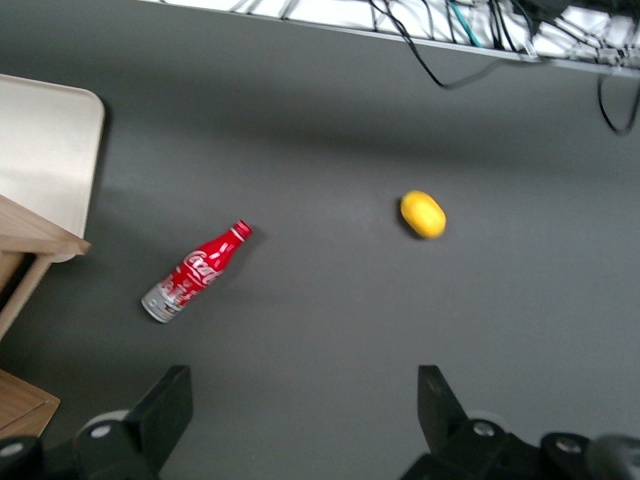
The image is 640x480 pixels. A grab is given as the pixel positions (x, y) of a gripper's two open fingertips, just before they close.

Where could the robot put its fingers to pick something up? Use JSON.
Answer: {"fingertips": [[403, 194], [437, 237]]}

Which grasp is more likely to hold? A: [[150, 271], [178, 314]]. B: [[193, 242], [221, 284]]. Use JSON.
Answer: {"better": "B", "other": "off_balance"}

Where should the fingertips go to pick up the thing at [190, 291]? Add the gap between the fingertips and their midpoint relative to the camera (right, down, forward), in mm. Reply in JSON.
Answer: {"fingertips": [[186, 251], [218, 285]], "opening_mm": 71, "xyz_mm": [-188, 43, 594]}

